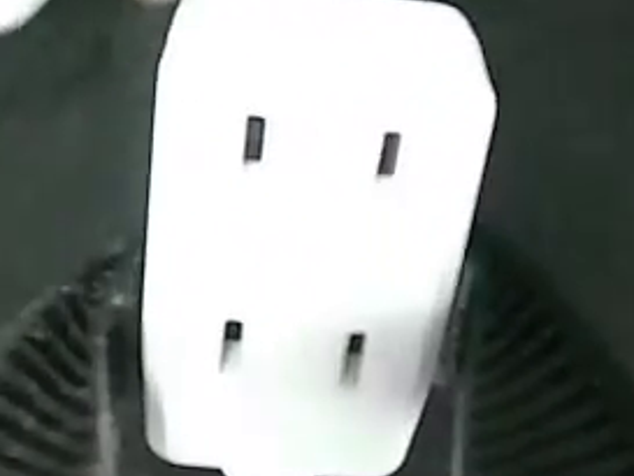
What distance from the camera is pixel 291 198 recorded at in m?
0.108

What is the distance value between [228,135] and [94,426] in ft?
0.099

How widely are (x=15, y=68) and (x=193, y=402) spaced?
2.16 inches

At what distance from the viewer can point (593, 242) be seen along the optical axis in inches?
6.72

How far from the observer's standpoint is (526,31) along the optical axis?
0.151 metres

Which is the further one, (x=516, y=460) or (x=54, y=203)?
(x=54, y=203)

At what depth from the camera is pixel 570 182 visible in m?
0.165

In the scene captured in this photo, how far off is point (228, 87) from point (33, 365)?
33 millimetres

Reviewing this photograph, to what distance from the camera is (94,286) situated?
12.0 cm

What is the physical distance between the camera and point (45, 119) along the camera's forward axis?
0.149m

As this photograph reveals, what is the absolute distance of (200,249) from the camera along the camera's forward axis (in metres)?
0.112

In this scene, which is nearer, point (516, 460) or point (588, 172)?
point (516, 460)

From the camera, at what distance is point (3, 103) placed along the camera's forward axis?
0.483 feet

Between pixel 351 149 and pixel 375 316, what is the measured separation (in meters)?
0.021

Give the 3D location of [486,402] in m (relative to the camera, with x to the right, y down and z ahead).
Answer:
(0.016, 0.016, 0.104)

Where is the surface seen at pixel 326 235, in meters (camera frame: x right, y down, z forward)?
(0.001, 0.000, 0.111)

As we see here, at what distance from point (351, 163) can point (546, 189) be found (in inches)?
2.65

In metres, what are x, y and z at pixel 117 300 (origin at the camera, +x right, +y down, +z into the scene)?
(-0.022, 0.007, 0.116)

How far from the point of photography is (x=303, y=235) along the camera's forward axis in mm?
111

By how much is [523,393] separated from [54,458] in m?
0.044
